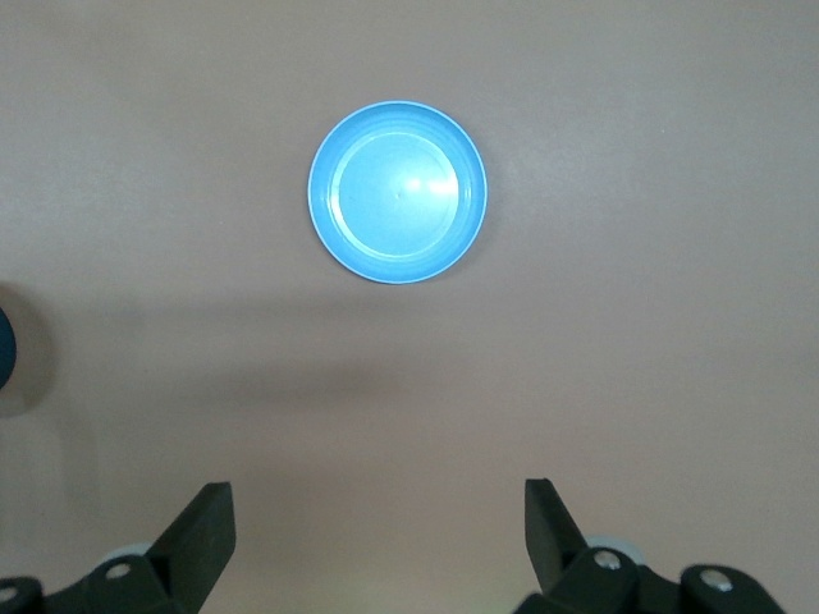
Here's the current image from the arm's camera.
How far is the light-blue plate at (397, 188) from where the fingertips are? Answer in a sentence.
The light-blue plate at (397, 188) lies roughly 43.8 cm from the fingertips.
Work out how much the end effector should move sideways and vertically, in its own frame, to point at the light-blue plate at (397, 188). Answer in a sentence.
In the gripper's own frame, pointing the fingers straight at the light-blue plate at (397, 188) calls for a shift of 0.2 cm left and 14.8 cm up.
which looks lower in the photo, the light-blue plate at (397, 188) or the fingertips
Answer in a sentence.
In the photo, the fingertips appear lower than the light-blue plate at (397, 188).
